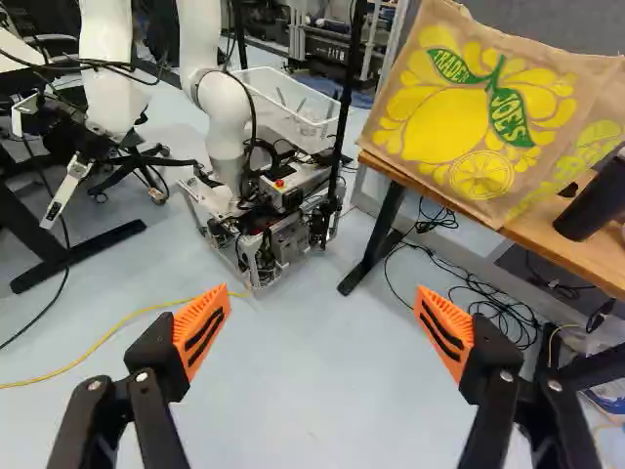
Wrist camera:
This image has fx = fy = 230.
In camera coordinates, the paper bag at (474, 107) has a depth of 501 mm.
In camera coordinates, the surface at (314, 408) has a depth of 828 mm.
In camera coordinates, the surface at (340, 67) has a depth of 3041 mm.
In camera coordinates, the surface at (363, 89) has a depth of 3192 mm.
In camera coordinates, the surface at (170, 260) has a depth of 1189 mm.
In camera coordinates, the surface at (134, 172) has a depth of 1627 mm.
